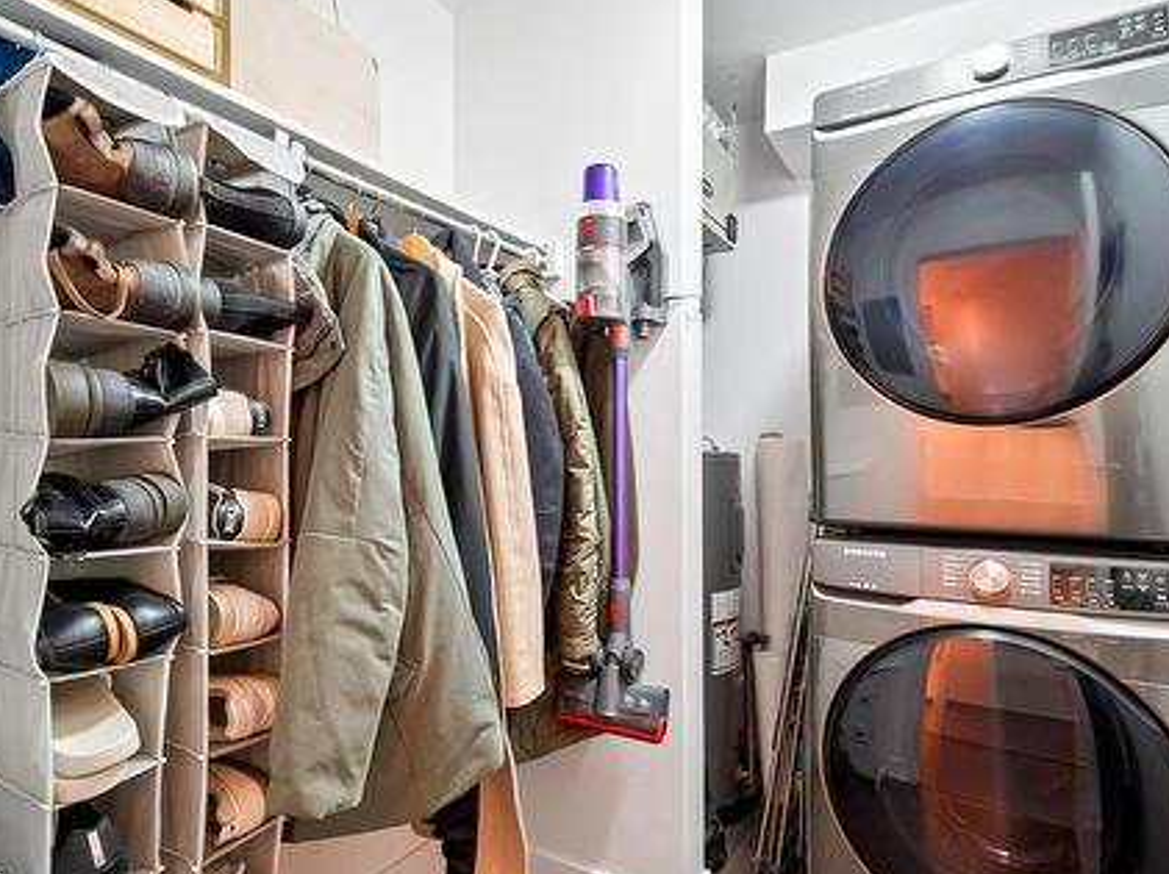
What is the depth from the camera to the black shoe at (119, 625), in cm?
75.7
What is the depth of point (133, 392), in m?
0.775
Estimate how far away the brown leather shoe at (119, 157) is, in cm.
75.2
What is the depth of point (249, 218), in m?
0.891
